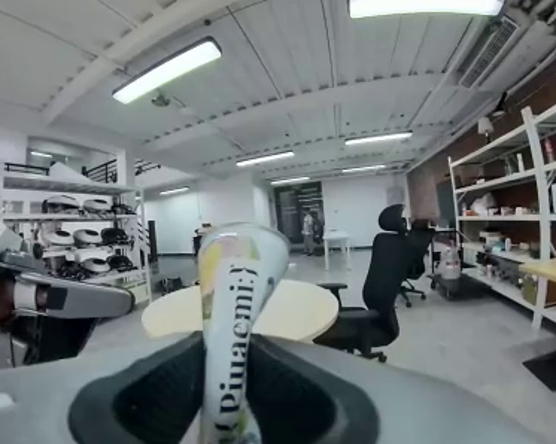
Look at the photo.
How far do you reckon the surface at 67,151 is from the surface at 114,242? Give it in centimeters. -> About 624.4 cm, straight-line.
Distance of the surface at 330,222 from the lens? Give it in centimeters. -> Its depth is about 583.8 cm.
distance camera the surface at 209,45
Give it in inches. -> I'd estimate 51.3 in.
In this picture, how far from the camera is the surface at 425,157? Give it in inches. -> The depth is 191.8 in.
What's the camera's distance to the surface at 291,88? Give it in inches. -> I'd estimate 104.0 in.
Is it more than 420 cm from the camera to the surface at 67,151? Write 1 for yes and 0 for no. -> 1
